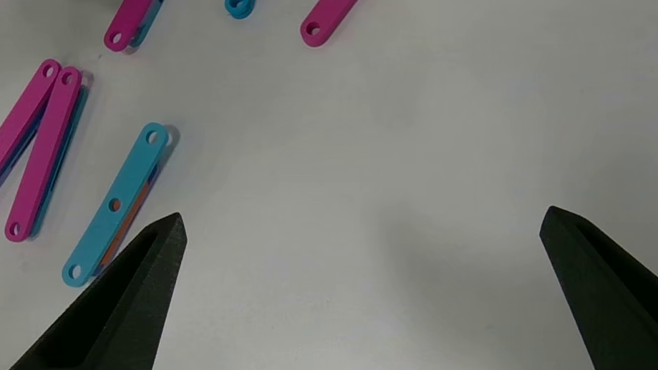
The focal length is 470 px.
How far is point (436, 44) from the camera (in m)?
0.270
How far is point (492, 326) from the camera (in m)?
0.236
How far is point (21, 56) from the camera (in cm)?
36.1
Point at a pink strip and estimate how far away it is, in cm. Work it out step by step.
Pixel: (55, 119)
Edge pixels: (14, 241), (73, 67)
Apparent size = sqrt((73 - 14)**2 + (241 - 67)**2) = 184 px
True size ~ 12.8 cm
Depth = focal length * true size / apparent size = 470 * 12.8 / 184 = 32.7 cm
